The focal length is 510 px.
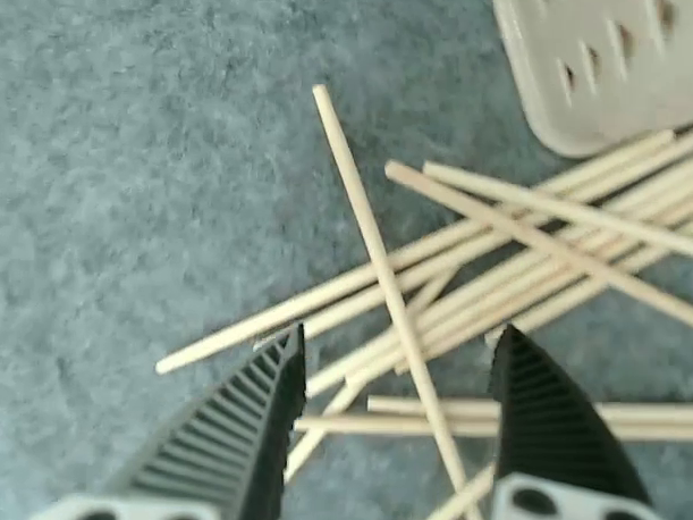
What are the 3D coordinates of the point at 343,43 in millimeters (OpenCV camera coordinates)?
(-1, -76, 180)

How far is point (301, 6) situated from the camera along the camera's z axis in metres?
0.18

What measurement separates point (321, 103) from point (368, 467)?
0.433 feet

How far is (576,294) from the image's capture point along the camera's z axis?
17.9 centimetres

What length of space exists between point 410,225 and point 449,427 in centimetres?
7.3

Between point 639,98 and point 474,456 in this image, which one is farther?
point 474,456

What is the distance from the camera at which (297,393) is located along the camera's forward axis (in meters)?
0.12

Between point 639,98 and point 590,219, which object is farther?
point 590,219

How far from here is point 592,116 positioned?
0.497 ft

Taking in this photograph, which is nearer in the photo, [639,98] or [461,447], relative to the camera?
[639,98]

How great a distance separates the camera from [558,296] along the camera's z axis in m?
0.18

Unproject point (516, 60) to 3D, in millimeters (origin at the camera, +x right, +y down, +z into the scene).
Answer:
(58, -67, 174)

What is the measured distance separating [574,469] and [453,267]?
104mm

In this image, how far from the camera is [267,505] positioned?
0.296ft

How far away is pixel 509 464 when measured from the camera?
0.08 m

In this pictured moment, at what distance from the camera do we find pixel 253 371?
11.0 centimetres

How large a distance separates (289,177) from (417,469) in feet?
0.39

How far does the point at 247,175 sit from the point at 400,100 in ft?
0.20

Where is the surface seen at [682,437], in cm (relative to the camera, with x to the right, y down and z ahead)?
(12.0, 6.4, 18.4)

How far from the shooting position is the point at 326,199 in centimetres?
18.4
